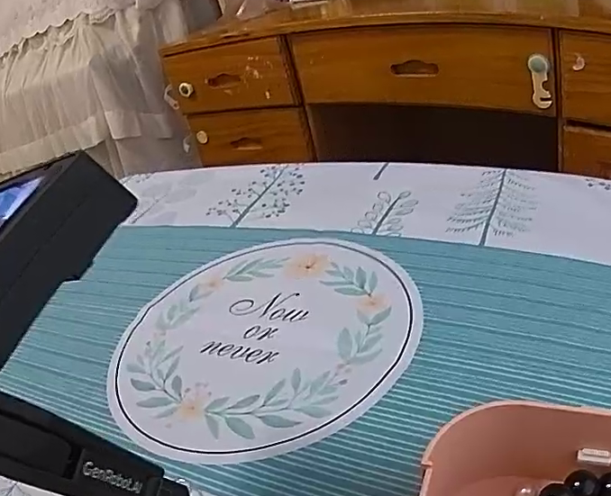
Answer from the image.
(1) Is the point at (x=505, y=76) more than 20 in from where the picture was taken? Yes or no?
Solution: yes
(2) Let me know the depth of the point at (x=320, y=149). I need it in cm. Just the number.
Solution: 117.0
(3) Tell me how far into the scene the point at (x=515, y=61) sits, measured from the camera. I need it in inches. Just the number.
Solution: 32.8
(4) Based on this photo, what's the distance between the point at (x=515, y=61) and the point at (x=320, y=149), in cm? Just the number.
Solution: 46.7
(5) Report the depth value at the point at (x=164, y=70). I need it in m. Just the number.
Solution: 1.229
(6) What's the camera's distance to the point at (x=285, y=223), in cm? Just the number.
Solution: 45.9
